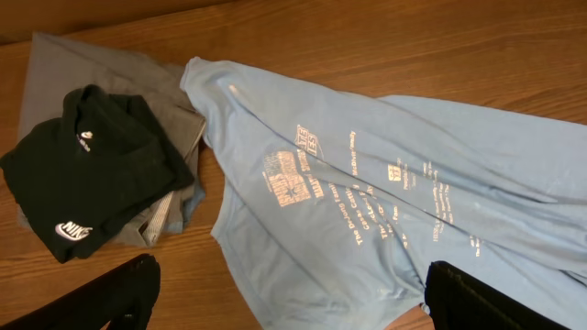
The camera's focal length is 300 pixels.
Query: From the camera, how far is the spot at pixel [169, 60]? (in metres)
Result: roughly 0.508 metres
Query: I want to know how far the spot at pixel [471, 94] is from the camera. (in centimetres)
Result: roughly 47.3 centimetres
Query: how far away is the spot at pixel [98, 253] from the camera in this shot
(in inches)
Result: roughly 18.3 inches
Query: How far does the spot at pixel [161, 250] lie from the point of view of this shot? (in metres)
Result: roughly 0.461 metres
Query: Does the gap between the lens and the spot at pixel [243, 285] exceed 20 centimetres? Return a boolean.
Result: true
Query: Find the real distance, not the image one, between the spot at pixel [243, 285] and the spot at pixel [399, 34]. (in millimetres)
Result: roughly 475 millimetres
